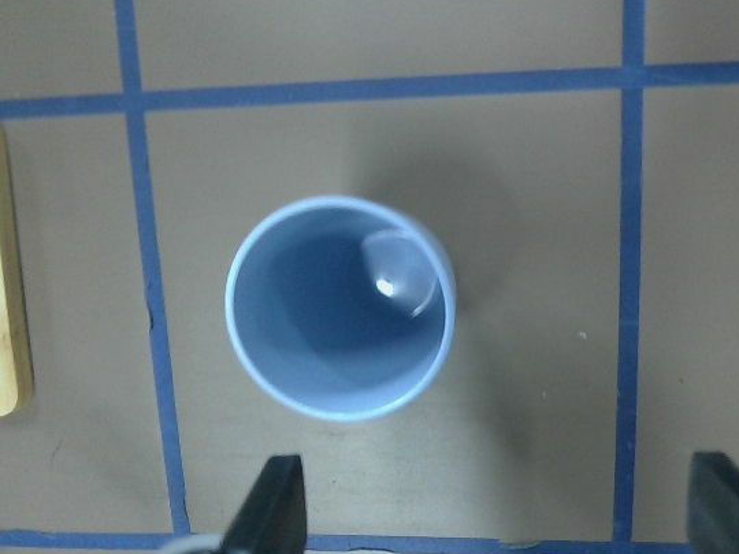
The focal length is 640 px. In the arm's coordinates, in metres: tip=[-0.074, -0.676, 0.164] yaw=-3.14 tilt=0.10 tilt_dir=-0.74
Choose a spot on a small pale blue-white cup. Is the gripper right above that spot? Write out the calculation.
Small pale blue-white cup: at (342, 290)
Going straight down, the gripper lands at: (503, 348)
Offset right in the picture ≈ -0.078 m
Offset up in the picture ≈ 0.030 m
Picture right, in the arm's axes = (cos(yaw), sin(yaw)) = (cos(-3.14), sin(-3.14)) = (-1.000, -0.002)
Picture up, in the arm's axes = (-sin(yaw), cos(yaw)) = (0.002, -1.000)
Move = offset right · picture right + offset up · picture up = -0.078 · (-1.000, -0.002) + 0.030 · (0.002, -1.000) = (0.078, -0.030) m
New position = tip + move = (-0.074, -0.676) + (0.078, -0.030) = (0.004, -0.706) m
Distance to move = √(0.078² + (-0.030)²) = 0.084 m
Lined up (within 0.02 m)? 0.084 ≥ 0.02, so no
